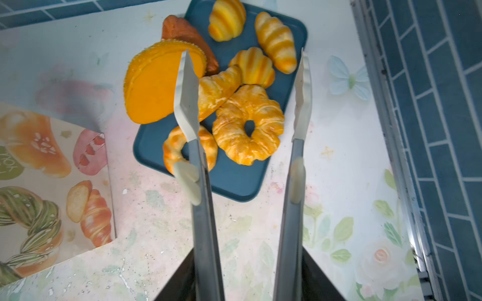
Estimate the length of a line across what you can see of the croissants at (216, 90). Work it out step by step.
Actual size ≈ 5.4 cm
Endpoints: (203, 77), (225, 100)
Apparent size = √((225 − 203)² + (100 − 77)²) = 32 px
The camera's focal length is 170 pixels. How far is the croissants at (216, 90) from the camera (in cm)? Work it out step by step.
Depth = focal length × actual size / apparent size = 170 × 5.4 / 32 = 28.7 cm
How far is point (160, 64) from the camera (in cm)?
27.7
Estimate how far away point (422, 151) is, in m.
0.348
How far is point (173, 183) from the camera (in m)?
0.347
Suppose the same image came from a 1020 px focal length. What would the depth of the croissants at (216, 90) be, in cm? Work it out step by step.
Depth = focal length × actual size / apparent size = 1020 × 5.4 / 32 = 172.1 cm
